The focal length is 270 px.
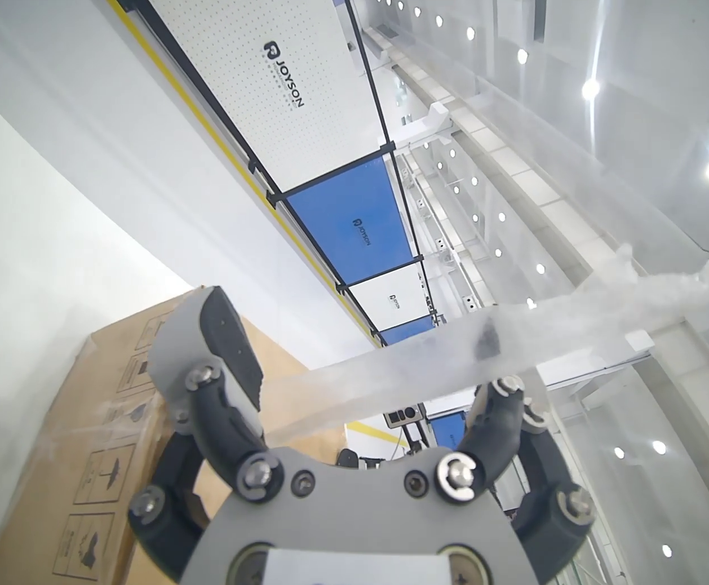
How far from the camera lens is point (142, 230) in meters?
1.078

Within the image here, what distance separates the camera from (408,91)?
6.654 metres

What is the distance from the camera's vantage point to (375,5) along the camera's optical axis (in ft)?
20.890

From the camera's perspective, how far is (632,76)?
313.4 cm

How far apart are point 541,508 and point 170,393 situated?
0.108m

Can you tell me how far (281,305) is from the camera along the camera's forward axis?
196.0 cm

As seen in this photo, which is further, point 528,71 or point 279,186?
point 528,71

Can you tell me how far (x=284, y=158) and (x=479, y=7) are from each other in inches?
226.71

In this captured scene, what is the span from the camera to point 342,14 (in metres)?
1.575

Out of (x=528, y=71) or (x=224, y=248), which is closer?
(x=224, y=248)

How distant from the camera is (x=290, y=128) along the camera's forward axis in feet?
6.396

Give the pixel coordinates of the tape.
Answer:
[422,362]

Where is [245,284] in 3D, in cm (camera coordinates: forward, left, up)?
(162.5, 65.6, 4.9)

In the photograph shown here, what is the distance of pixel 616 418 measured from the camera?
4733mm

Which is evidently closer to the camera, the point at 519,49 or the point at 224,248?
the point at 224,248

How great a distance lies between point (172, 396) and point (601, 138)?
20.180 ft

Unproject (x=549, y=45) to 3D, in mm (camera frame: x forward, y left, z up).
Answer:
(3954, -3165, 4035)

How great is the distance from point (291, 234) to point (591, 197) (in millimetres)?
5379
